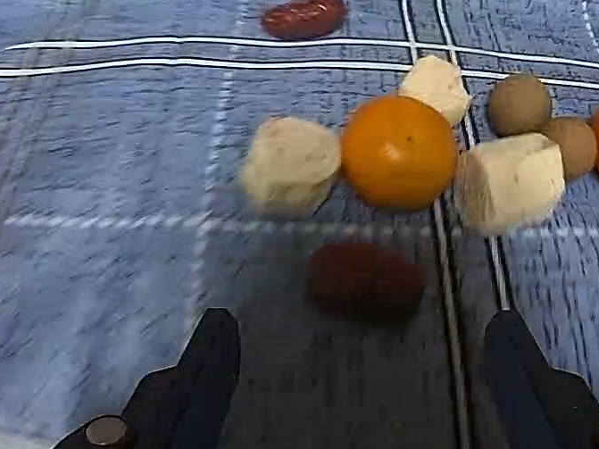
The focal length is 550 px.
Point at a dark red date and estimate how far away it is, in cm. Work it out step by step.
Pixel: (364, 281)
Endpoints: (306, 271), (422, 291)
Size in pixels = √((422 − 306)² + (291 − 271)²) = 118 px
True size ≈ 3.0 cm
Depth = focal length × true size / size in pixels = 550 × 3.0 / 118 = 14.0 cm
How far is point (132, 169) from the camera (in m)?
0.162
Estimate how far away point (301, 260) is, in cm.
14.9
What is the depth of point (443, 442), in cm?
12.1
